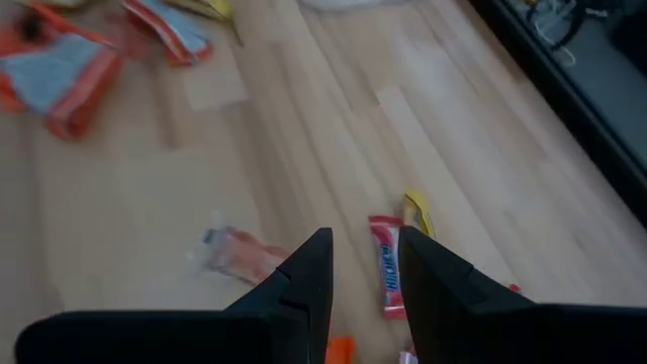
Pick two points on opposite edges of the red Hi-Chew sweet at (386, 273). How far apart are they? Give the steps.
Physical size ≈ 6.0 cm
Edge pixels: (385, 216), (388, 317)
Apparent size = √((388 - 385)² + (317 - 216)²) = 101 px
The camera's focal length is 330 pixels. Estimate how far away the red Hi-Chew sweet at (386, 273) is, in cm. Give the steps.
Depth = focal length × physical size / apparent size = 330 × 6.0 / 101 = 19.6 cm
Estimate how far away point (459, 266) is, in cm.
7.4
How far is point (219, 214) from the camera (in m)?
0.200
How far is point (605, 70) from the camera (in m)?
1.746
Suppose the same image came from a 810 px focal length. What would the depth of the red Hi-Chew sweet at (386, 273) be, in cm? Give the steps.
Depth = focal length × physical size / apparent size = 810 × 6.0 / 101 = 48.1 cm
